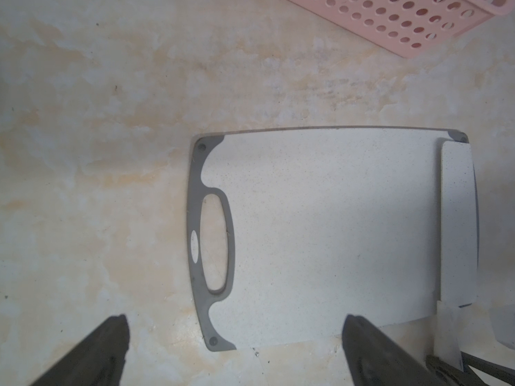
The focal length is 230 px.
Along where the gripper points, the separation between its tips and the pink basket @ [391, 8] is 18.9 cm.
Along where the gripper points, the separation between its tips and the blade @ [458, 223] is 16.4 cm.
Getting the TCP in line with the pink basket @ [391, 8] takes 14.9 cm right and 12.7 cm up.
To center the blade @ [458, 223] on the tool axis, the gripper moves 27.9 cm right and 7.5 cm down.
